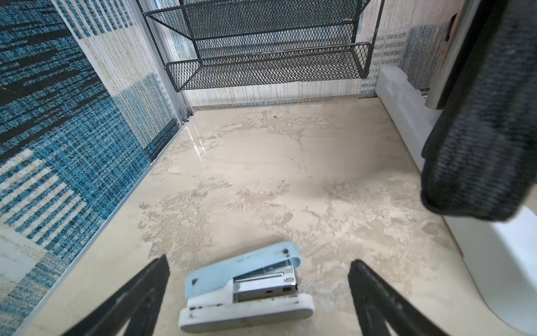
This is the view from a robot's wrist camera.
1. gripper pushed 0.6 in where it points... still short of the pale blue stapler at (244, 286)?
yes
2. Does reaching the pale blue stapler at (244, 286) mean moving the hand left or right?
left
